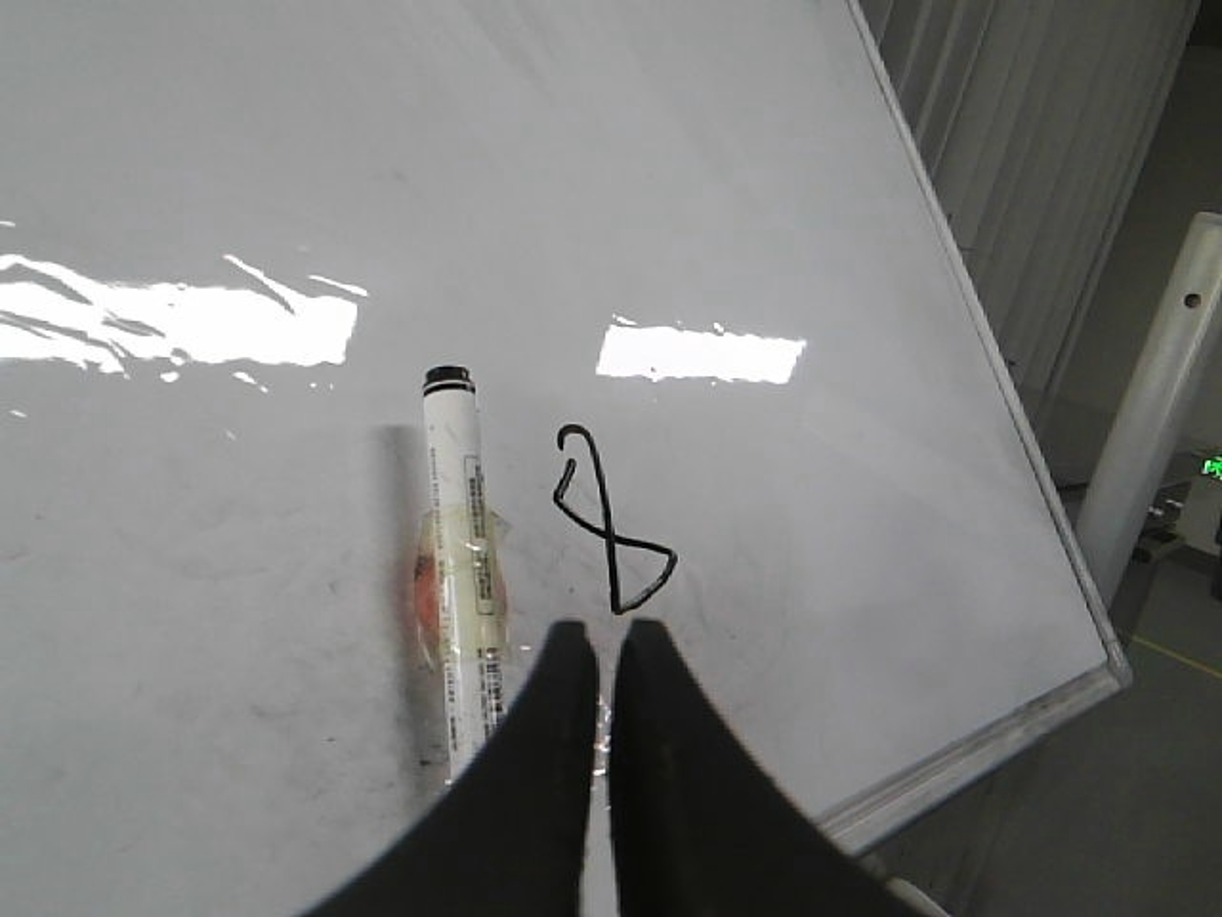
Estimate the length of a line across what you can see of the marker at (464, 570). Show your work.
Actual span ≈ 1.6 cm
Edges: (436, 572), (495, 568)
Span in pixels = √((495 − 436)² + (572 − 568)²) = 59 px
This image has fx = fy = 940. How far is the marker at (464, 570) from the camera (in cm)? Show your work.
Depth = focal length × actual span / span in pixels = 940 × 1.6 / 59 = 25.5 cm
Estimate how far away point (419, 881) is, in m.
0.064
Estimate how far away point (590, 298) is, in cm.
36.1
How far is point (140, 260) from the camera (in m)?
0.240
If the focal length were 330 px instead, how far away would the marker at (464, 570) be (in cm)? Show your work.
Depth = focal length × actual span / span in pixels = 330 × 1.6 / 59 = 8.9 cm
